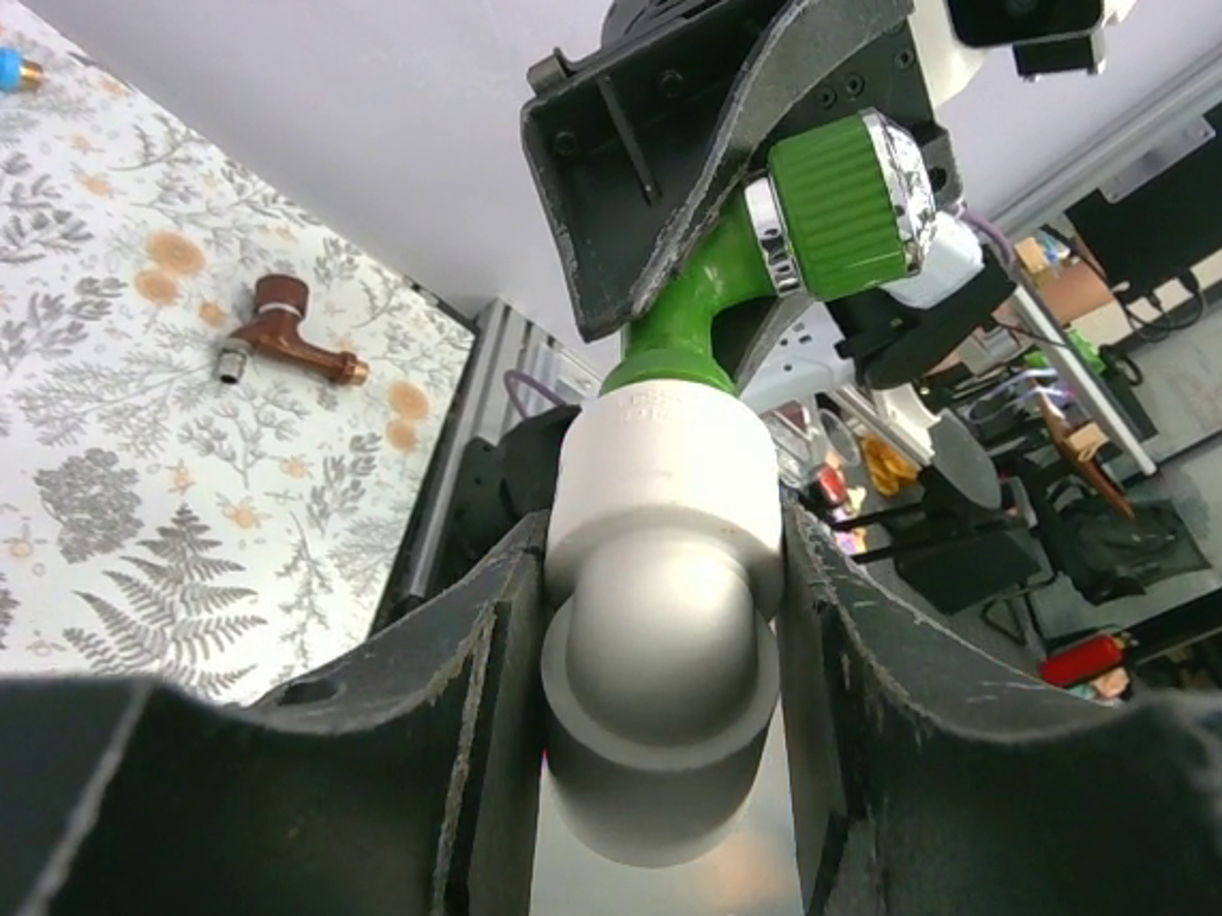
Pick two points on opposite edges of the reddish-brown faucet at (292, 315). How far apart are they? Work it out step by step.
True span ~ 6.7 cm
Opposite edges: (292, 277), (292, 362)
Apparent span = 362 - 277 = 85 px
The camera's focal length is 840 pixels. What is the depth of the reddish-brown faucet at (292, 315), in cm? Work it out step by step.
Depth = focal length * true span / apparent span = 840 * 6.7 / 85 = 66.2 cm
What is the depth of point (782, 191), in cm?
17.6
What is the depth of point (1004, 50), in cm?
72.0
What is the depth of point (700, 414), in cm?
13.3
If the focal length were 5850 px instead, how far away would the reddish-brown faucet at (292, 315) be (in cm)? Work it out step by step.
Depth = focal length * true span / apparent span = 5850 * 6.7 / 85 = 461.1 cm
